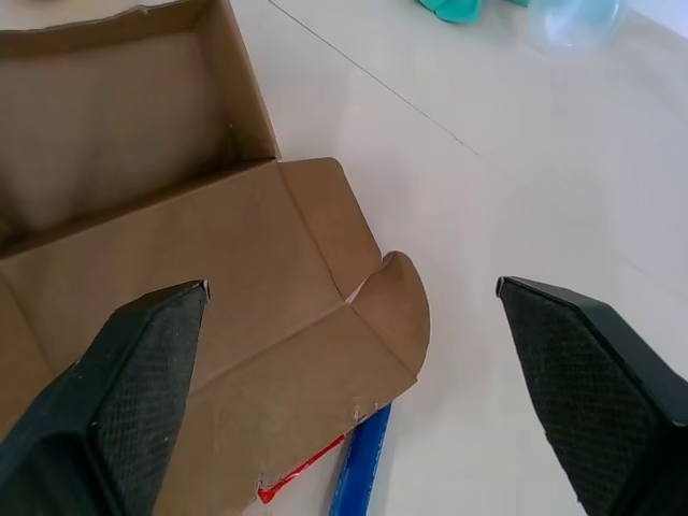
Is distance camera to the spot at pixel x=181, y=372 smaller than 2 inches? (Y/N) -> N
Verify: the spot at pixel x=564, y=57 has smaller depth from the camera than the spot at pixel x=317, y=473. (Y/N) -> N
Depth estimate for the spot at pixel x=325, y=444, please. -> Approximately 6.7 inches.
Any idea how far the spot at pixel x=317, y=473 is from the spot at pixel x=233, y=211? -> roughly 5.1 inches
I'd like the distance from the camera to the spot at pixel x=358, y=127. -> I'd say 12.5 inches.
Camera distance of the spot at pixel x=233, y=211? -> It's about 8.2 inches away.
